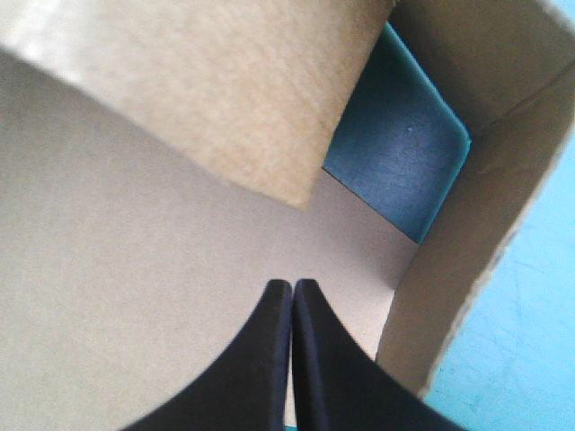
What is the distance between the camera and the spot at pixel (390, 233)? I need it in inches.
approximately 10.6 in

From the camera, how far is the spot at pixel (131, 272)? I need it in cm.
approximately 31.0 cm

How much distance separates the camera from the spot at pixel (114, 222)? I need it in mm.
approximately 314 mm

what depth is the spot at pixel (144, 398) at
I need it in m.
approximately 0.308 m

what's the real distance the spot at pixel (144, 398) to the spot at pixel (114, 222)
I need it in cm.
approximately 12.3 cm

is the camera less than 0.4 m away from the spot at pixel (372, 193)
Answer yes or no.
yes

